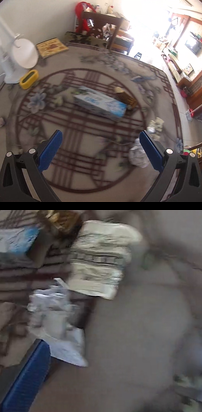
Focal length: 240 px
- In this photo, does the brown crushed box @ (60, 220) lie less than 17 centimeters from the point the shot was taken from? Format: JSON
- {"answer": false}
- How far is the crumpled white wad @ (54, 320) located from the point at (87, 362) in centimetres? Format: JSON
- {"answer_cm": 5.8}
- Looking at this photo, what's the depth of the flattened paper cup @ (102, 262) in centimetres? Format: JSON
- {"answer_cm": 24.1}
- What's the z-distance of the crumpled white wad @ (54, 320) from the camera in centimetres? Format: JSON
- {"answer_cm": 22.8}
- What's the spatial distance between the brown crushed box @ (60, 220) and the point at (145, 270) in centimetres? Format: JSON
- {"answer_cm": 16.5}
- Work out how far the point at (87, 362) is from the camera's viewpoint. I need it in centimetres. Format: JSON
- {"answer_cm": 24.9}
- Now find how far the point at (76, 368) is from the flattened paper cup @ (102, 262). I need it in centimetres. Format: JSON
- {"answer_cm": 11.6}
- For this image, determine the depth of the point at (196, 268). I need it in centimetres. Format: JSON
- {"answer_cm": 24.4}
